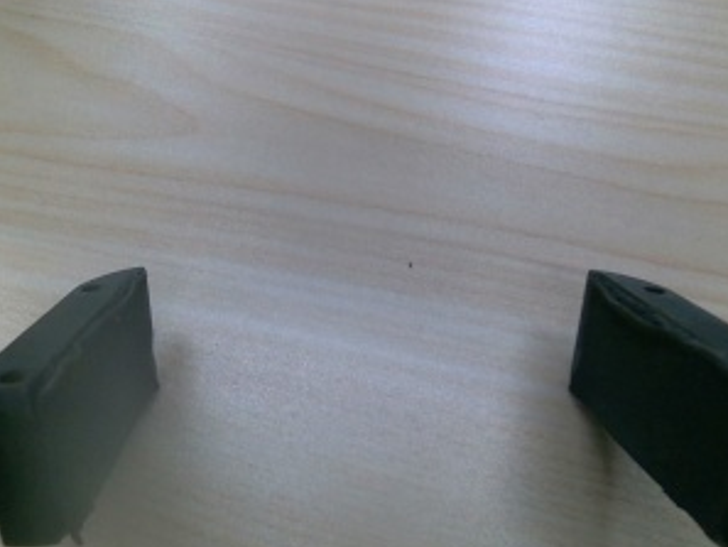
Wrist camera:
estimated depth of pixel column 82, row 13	14.7 centimeters.
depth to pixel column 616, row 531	8.8 centimeters.
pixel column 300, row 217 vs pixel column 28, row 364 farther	Pixel column 300, row 217.
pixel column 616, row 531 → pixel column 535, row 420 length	2.2 centimeters.
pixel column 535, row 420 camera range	10.5 centimeters.
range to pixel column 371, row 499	9.5 centimeters.
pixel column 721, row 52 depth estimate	15.9 centimeters.
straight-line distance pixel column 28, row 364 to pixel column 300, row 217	7.1 centimeters.
